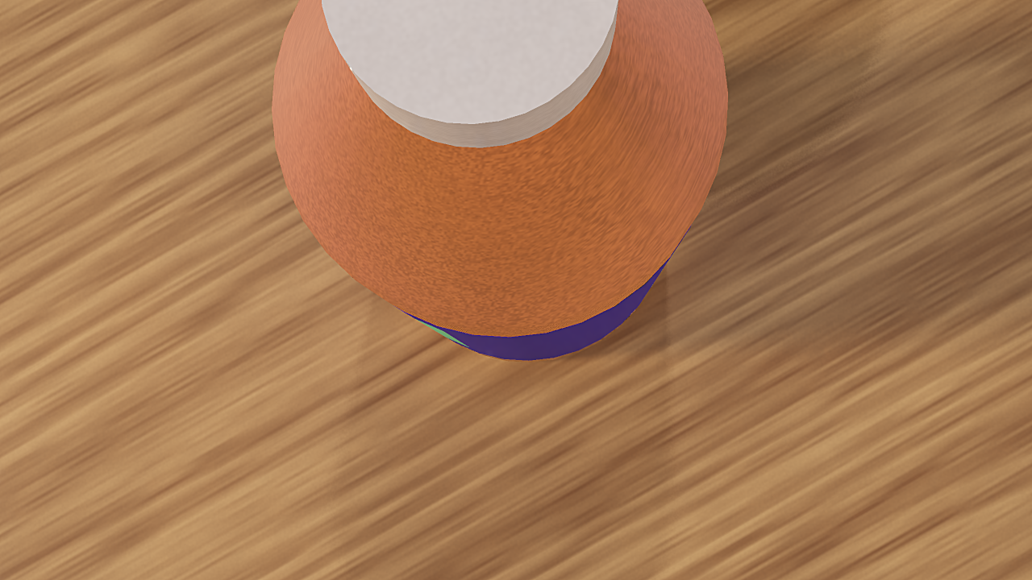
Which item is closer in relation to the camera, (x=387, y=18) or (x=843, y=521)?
(x=387, y=18)

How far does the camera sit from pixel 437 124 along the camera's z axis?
0.477 feet

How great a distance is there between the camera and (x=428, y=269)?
0.19 metres

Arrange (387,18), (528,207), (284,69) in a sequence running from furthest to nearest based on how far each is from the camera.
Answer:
(284,69), (528,207), (387,18)

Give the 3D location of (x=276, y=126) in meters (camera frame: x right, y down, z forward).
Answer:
(-0.033, -0.023, 0.203)

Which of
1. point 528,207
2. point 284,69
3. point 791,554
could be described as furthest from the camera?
point 791,554

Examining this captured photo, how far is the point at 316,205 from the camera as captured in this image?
0.20 m

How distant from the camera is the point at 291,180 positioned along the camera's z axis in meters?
0.20

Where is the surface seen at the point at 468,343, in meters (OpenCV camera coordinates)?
(-0.009, 0.010, 0.268)

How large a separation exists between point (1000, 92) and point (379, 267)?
19.8 centimetres

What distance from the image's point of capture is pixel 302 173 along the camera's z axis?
0.644ft

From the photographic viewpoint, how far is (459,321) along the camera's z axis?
0.656 feet

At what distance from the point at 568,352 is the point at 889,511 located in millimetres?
84

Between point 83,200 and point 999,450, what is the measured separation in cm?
22.1

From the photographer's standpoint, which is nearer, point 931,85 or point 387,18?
point 387,18

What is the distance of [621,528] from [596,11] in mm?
207

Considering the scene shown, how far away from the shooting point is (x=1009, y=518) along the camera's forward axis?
330mm

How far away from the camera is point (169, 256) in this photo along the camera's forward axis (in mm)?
342

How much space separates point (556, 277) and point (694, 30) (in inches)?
1.51

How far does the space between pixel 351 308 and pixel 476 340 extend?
0.343 feet

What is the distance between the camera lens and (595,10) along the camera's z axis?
144mm

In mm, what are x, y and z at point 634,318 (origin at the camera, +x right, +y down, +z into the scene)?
(27, 7, 337)

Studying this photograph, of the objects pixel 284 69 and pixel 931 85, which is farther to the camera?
pixel 931 85
